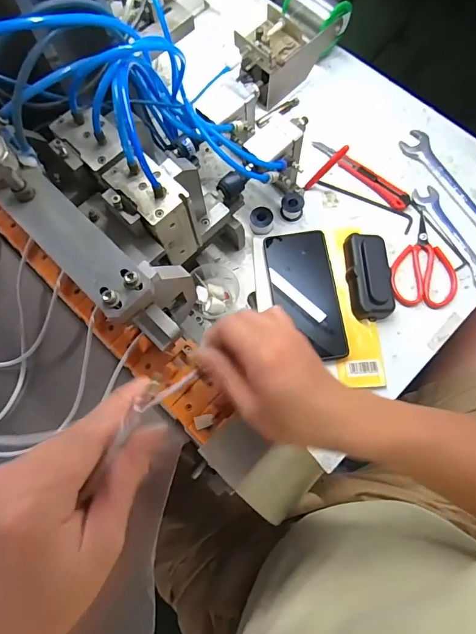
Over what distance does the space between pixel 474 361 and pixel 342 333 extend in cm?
24.0

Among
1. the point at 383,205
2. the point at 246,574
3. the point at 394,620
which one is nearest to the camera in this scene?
the point at 394,620

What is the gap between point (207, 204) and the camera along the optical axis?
0.444 metres

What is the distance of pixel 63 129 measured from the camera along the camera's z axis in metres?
0.366

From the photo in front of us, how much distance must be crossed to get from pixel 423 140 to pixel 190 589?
0.661 m

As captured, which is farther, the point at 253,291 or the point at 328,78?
the point at 328,78

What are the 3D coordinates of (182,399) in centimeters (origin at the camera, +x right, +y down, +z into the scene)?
(-4.7, 7.0, 34.8)

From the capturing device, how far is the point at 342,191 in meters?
0.560

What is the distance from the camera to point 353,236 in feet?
1.634

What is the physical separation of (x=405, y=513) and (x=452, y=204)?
38.9cm

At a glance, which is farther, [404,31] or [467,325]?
[404,31]

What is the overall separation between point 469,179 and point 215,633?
0.650 metres

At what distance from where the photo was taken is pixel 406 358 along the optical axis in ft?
1.576

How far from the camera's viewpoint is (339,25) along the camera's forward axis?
56.5 centimetres

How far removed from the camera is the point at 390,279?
0.495 meters

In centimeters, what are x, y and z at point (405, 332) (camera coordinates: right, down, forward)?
(20.0, 1.8, 48.7)

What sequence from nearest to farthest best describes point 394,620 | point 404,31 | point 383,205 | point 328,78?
point 394,620 < point 383,205 < point 328,78 < point 404,31

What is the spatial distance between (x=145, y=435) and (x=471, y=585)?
21.1 centimetres

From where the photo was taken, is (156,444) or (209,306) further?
(209,306)

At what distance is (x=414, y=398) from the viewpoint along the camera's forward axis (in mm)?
615

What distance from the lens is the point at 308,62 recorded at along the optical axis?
1.915 feet

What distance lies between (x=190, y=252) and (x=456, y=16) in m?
1.382

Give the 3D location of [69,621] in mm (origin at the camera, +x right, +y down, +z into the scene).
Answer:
(-80, 145, 196)
